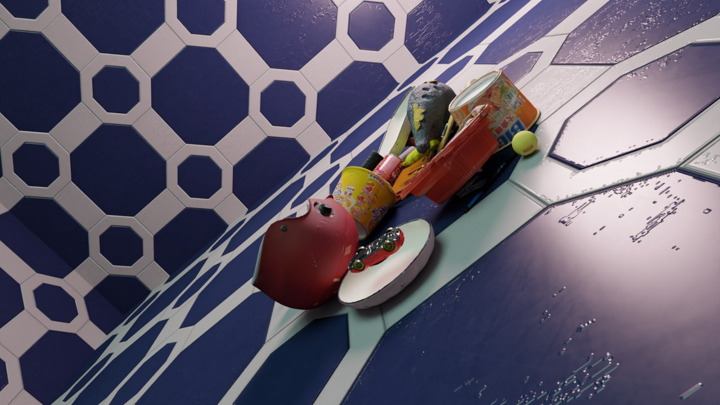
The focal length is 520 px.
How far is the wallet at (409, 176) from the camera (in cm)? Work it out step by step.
Endpoints: (428, 152), (397, 201)
True size ≈ 13.1 cm
Apparent size = sqrt((428 - 397)^2 + (201 - 152)^2) = 58 px
Distance = focal length * true size / apparent size = 520 * 13.1 / 58 = 117.4 cm
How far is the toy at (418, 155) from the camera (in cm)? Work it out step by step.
Endpoints: (402, 164), (440, 141)
True size ≈ 10.7 cm
Apparent size = sqrt((440 - 402)^2 + (164 - 141)^2) = 44 px
Distance = focal length * true size / apparent size = 520 * 10.7 / 44 = 126.5 cm
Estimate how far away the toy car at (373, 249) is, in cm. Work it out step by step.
Endpoints: (348, 269), (403, 233)
True size ≈ 10.4 cm
Apparent size = sqrt((403 - 348)^2 + (269 - 233)^2) = 66 px
Distance = focal length * true size / apparent size = 520 * 10.4 / 66 = 81.9 cm
